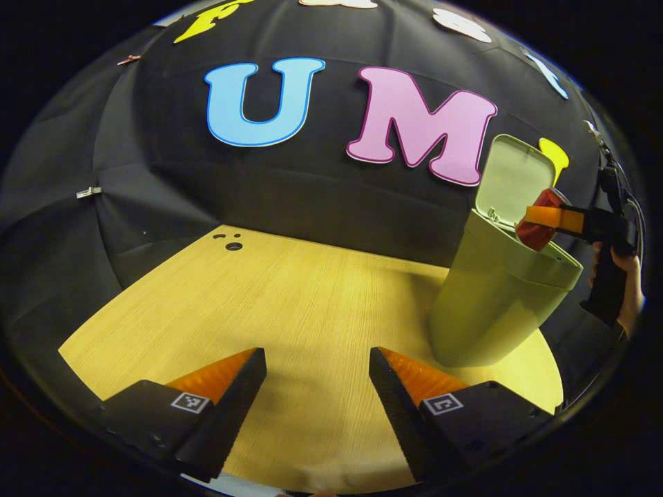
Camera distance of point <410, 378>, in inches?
~3.9 inches

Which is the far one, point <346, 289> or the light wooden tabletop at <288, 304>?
point <346, 289>

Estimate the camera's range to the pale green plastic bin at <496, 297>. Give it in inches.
~8.9 inches

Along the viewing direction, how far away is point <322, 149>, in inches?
~19.8 inches

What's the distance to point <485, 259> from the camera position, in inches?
~10.1 inches

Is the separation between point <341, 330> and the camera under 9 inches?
no

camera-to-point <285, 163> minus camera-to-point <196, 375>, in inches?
~17.6 inches

